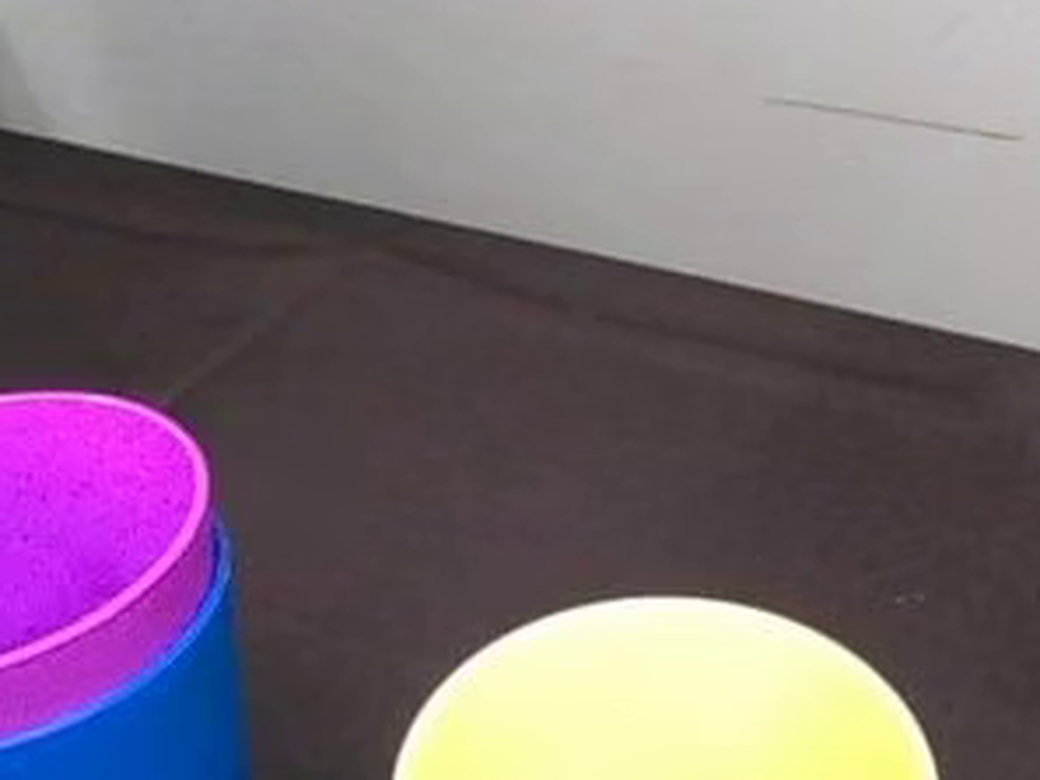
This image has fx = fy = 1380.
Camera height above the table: 21 centimeters
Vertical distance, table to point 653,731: 6 centimeters
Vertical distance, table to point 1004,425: 0 centimeters
